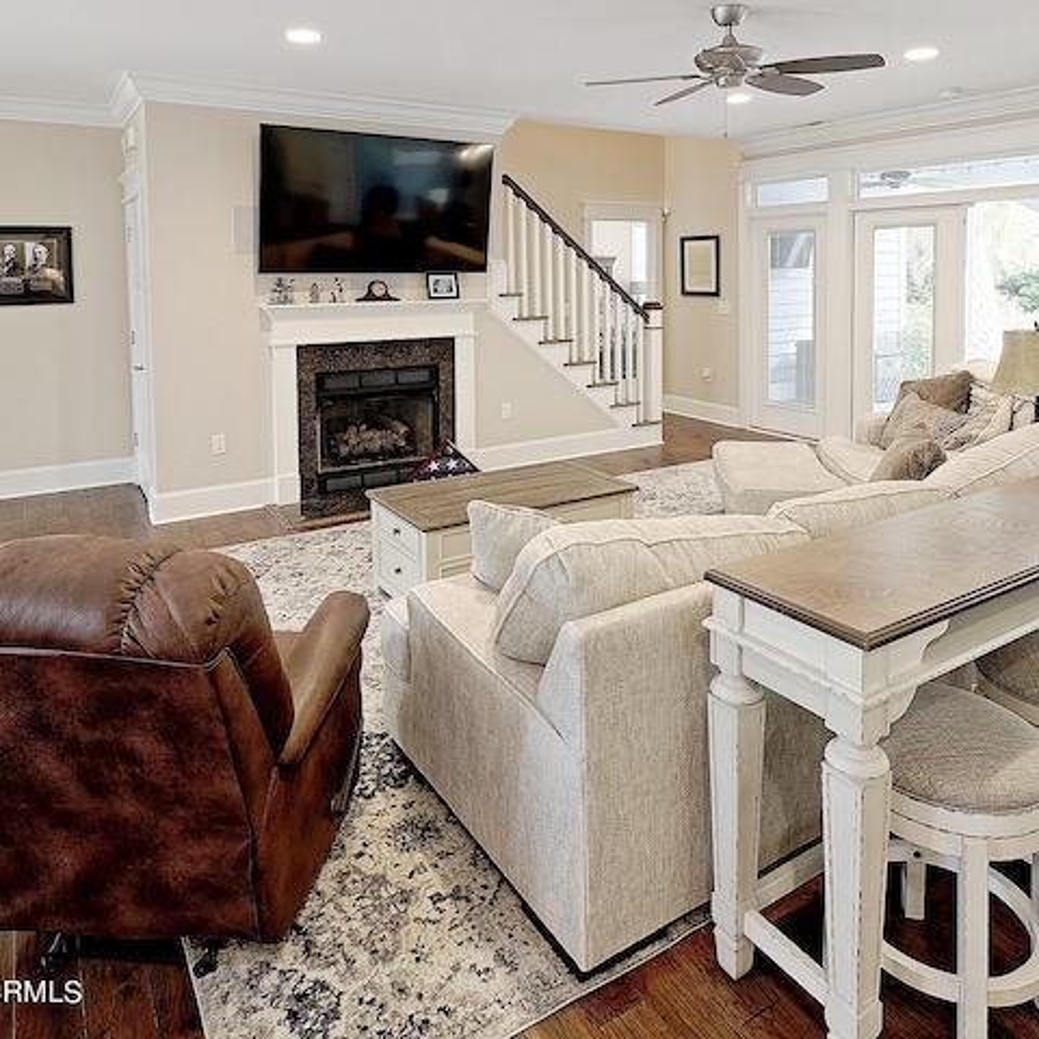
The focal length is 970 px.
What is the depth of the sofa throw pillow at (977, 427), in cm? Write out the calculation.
Endpoints: (945, 449), (1014, 398)
Actual size ≈ 42.7 cm
Size in pixels = √((1014 − 945)² + (449 − 398)²) = 86 px
Depth = focal length × actual size / size in pixels = 970 × 42.7 / 86 = 481.6 cm
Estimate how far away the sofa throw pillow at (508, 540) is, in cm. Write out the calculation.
Endpoints: (469, 522), (559, 522)
Actual size ≈ 23.0 cm
Size in pixels = 559 − 469 = 90 px
Depth = focal length × actual size / size in pixels = 970 × 23.0 / 90 = 247.9 cm
